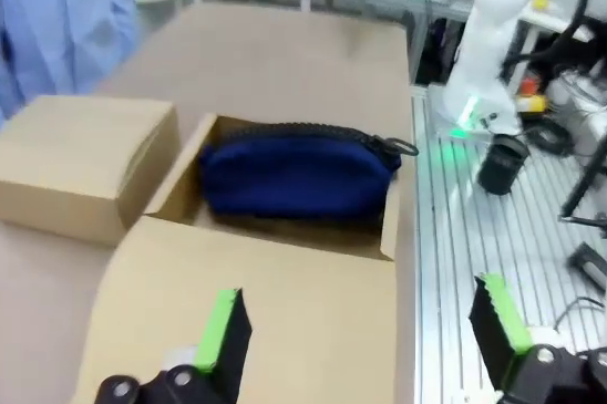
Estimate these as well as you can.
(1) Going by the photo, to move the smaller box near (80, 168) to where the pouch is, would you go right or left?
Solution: right
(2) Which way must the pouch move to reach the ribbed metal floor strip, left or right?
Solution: right
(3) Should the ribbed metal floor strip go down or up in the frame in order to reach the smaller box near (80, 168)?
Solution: up
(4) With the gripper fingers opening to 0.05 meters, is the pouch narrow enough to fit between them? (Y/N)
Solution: N
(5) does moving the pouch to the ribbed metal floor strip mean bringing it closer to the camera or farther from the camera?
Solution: farther
